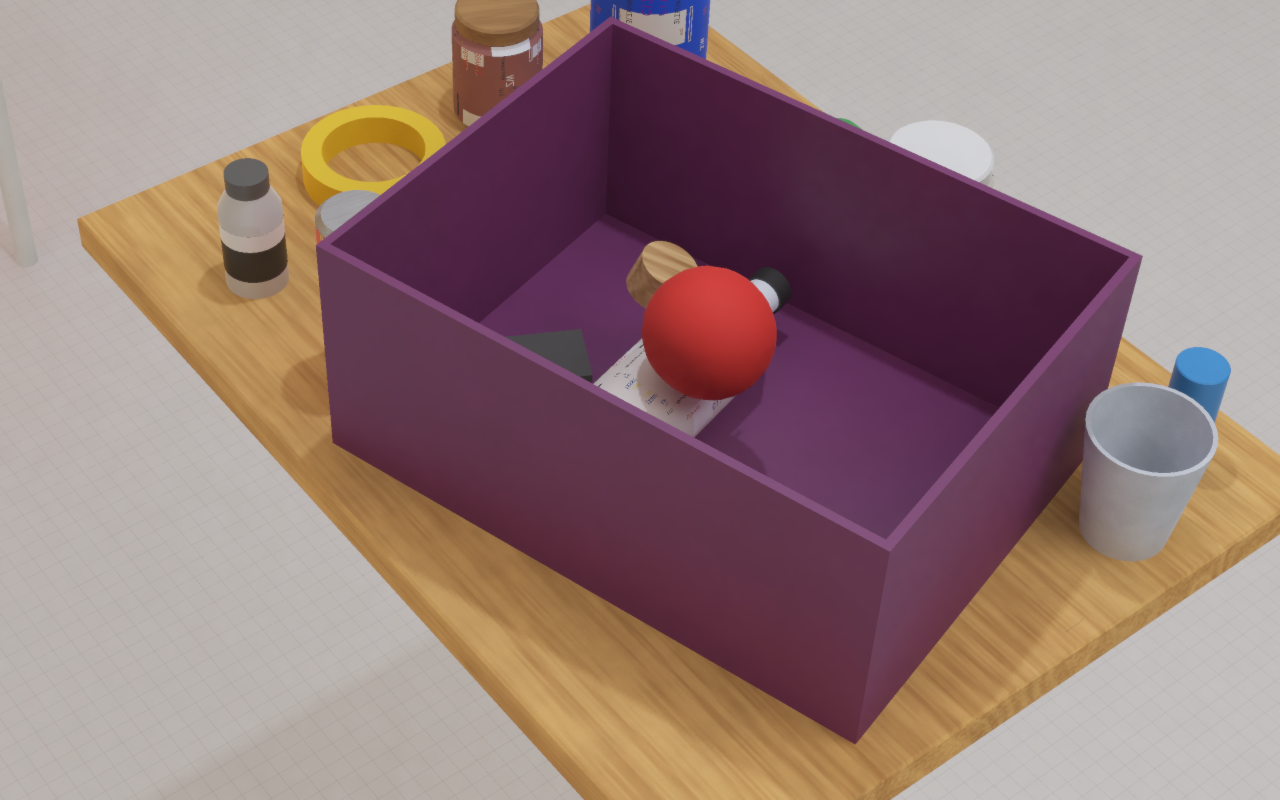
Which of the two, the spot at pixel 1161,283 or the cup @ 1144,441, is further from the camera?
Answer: the spot at pixel 1161,283
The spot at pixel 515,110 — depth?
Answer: 1.44m
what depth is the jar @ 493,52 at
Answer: 1.62m
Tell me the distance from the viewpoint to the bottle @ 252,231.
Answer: 1.49m
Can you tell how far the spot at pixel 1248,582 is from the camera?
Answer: 2.62m
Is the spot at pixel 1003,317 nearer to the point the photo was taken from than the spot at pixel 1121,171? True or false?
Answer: true
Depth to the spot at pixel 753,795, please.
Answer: 1.26m
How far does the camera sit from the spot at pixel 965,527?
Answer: 1.28m
